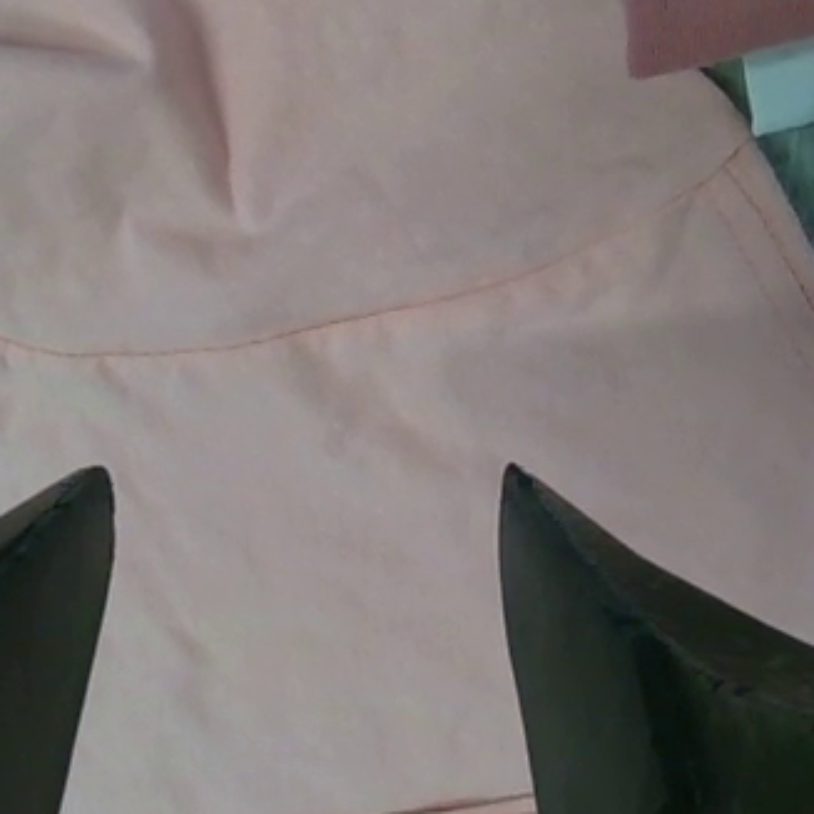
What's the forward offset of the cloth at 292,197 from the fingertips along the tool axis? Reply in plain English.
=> 3.8 in or so.
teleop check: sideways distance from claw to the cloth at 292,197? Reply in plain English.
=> Maybe 0.2 in left.
